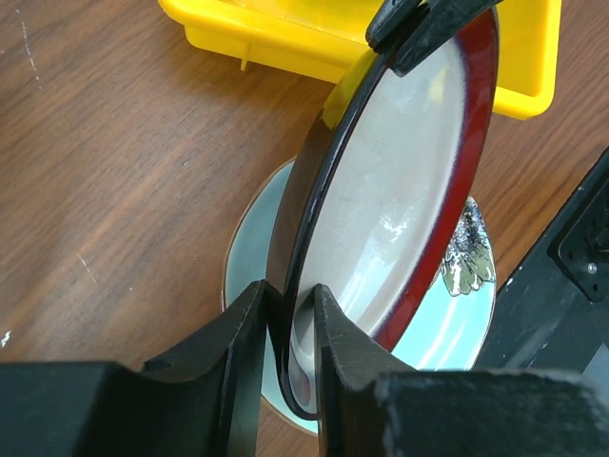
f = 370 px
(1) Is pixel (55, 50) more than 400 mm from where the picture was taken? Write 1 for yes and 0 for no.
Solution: 0
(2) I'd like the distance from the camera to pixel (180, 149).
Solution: 230 mm
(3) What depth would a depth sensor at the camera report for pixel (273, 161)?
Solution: 247 mm
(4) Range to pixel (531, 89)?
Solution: 244 mm
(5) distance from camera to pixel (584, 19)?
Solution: 337 mm
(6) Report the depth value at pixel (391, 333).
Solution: 219 mm
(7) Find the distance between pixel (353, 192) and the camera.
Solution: 152 mm
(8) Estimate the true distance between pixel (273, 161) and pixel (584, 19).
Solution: 326 mm
